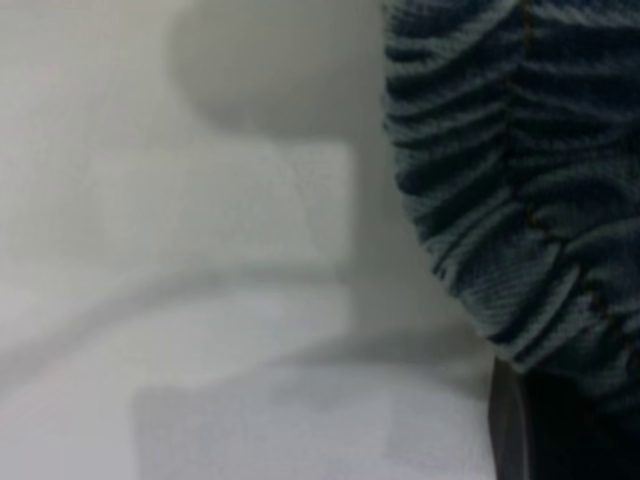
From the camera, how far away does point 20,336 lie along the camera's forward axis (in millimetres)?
210

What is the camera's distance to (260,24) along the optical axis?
0.670ft

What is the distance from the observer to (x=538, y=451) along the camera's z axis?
0.09 meters

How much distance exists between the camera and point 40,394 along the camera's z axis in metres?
0.21

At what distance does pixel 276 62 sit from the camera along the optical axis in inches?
8.09

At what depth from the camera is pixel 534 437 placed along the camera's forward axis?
94 millimetres
